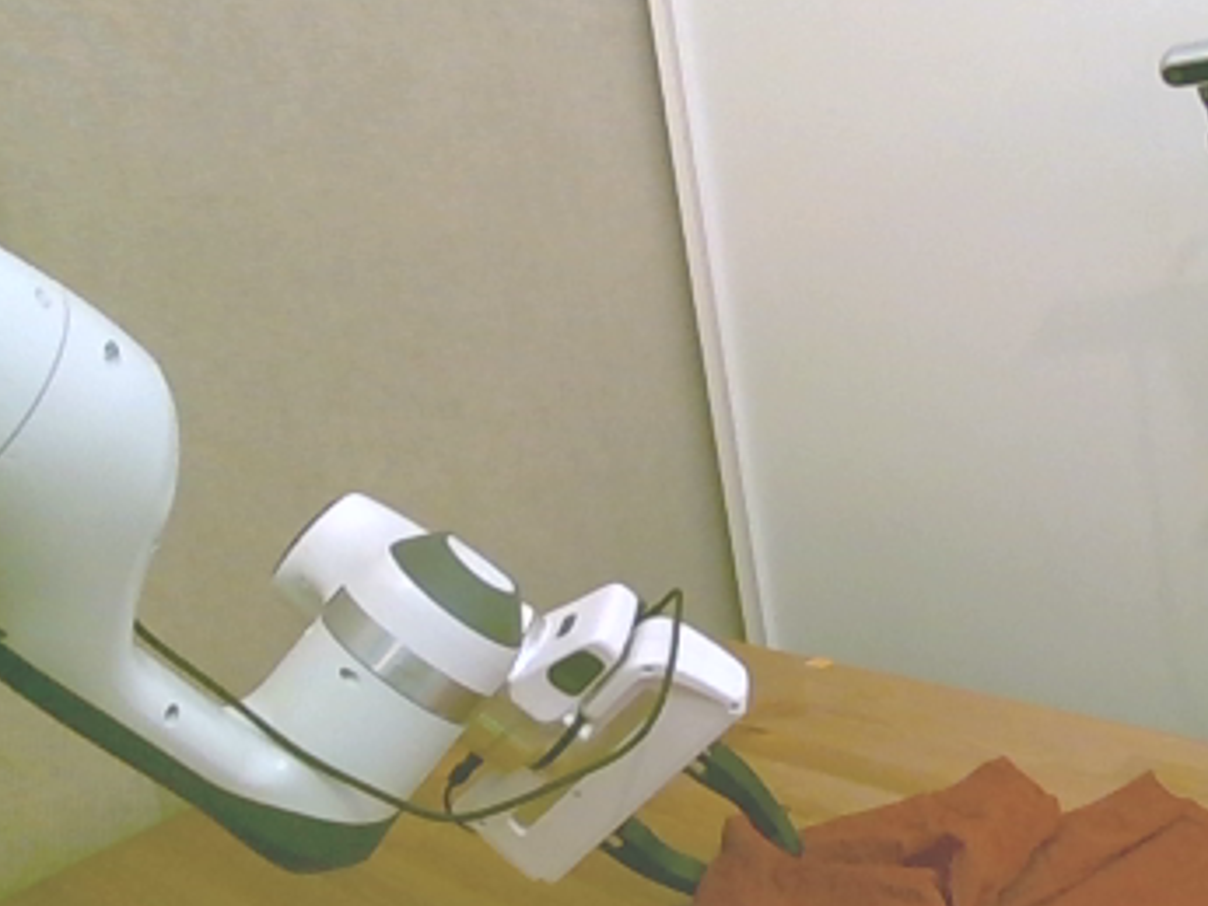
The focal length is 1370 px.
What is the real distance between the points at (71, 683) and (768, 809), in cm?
40.7
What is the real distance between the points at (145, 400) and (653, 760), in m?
0.383
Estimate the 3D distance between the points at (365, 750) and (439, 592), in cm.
8.4
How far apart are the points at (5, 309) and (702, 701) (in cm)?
42.5
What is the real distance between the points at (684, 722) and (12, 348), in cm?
42.4
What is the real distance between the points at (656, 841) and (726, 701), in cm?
13.2
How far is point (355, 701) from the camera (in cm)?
66.5
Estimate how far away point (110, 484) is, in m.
0.522
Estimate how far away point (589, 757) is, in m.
0.818
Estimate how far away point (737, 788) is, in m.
0.826
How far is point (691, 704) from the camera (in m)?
0.793
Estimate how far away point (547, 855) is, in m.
0.849
